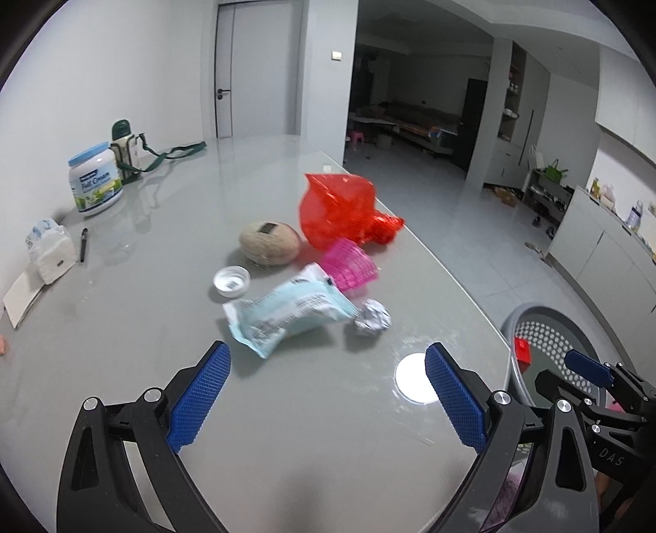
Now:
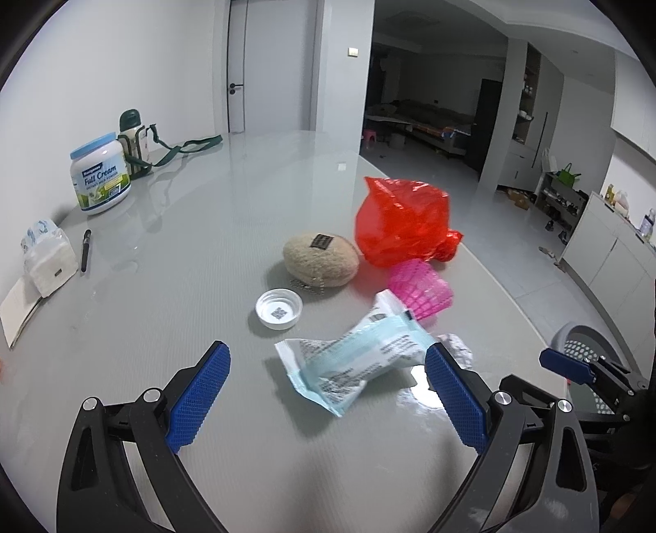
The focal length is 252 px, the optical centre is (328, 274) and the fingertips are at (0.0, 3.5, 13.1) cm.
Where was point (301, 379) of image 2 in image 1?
[240, 329]
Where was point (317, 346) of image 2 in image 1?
[250, 303]
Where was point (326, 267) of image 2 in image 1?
[268, 247]
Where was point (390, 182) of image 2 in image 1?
[325, 176]
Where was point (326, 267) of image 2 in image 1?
[269, 247]
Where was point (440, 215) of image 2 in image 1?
[365, 201]
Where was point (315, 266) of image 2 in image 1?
[260, 247]
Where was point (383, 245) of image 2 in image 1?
[320, 229]
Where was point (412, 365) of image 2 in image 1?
[328, 321]
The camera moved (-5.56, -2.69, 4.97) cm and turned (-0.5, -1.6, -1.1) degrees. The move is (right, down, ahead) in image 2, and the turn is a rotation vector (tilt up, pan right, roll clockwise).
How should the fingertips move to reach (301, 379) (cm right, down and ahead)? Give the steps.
In image 1: (240, 329)
Lens distortion: too large to triangulate
Estimated depth ~ 16.3 cm
Right of the camera ~ -1.8 cm
Down from the camera ~ 7.2 cm
From the fingertips = (right, down, depth) - fingertips = (-1.8, 7.2, 16.3) - (0.0, 3.5, 13.1) = (-1.8, 3.7, 3.2) cm
Would the fingertips close on that exact spot? no
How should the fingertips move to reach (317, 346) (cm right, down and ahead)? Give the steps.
In image 1: (250, 303)
Lens distortion: small
With the camera's turn undone = (250, 303) rotated by (0.5, 1.6, 1.1) degrees = (257, 299)
Parallax in x = 257 - 317 = -60 px
Pixels from centre = 257 - 328 = -71 px
Depth = (focal length * move right - pixels from centre * move ahead) / parallax = (252 * (-5.56) - (-71) * 4.97) / (-60) = (-1401.12 - (-352.87)) / (-60) = -1048.25 / (-60) = 17.5 cm
Right of the camera = (x - centre x) * depth / focal length = (317 - 328) * 17.5 / 252 = -0.8 cm
Down from the camera = (y - centre y) * depth / focal length = (346 - 274) * 17.5 / 252 = 5.0 cm
From the fingertips = (right, down, depth) - fingertips = (-0.8, 5.0, 17.5) - (0.0, 3.5, 13.1) = (-0.8, 1.5, 4.4) cm
Would the fingertips close on that exact spot? no
